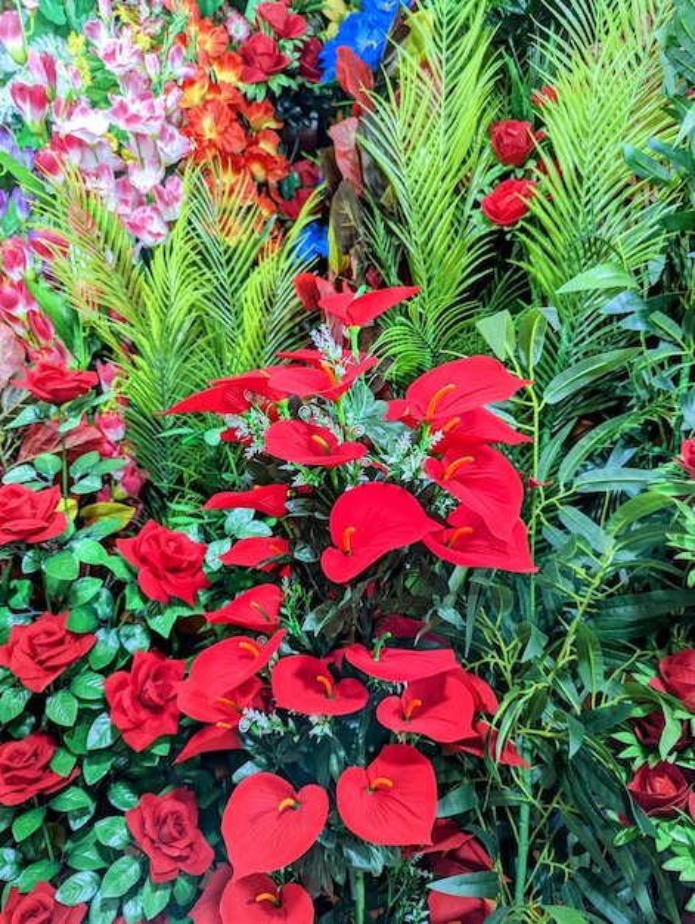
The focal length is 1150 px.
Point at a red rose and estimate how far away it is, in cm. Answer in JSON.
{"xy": [145, 698], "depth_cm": 101.0}
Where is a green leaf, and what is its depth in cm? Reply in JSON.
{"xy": [585, 374], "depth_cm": 96.5}
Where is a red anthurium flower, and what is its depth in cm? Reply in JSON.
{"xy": [459, 390], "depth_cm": 87.3}
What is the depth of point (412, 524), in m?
0.822
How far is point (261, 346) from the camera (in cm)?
120.9
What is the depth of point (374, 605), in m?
0.906
